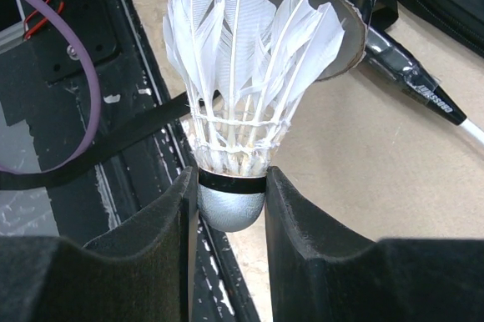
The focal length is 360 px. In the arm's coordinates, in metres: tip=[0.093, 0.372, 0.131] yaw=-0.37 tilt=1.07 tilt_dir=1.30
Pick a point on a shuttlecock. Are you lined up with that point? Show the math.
Shuttlecock: at (250, 50)
Where the gripper would land if lowered vertically: (232, 172)
Gap right in the picture ≈ 0.014 m
Gap up in the picture ≈ 0.036 m
Picture right, in the arm's axes = (cos(yaw), sin(yaw)) = (cos(-0.37), sin(-0.37)) = (0.932, -0.362)
Picture up, in the arm's axes = (-sin(yaw), cos(yaw)) = (0.362, 0.932)
Move = gap right × picture right + gap up × picture up = 0.014 × (0.932, -0.362) + 0.036 × (0.362, 0.932) = (0.026, 0.028) m
Goal = tip + move = (0.093, 0.372) + (0.026, 0.028) = (0.119, 0.400) m
Length of the move = √(0.026² + 0.028²) = 0.038 m
Lined up (within 0.02 m)? 0.038 ≥ 0.02, so no
